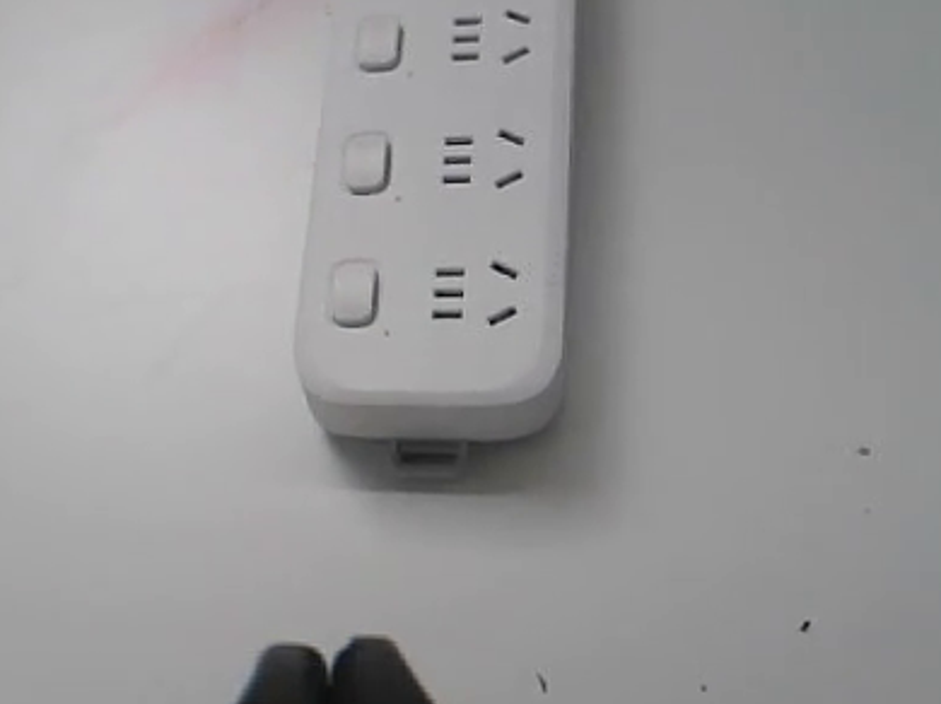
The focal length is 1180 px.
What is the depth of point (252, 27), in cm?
39.9
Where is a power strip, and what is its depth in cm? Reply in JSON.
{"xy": [430, 343], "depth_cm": 30.8}
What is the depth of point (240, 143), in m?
0.382
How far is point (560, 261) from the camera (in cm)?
31.1
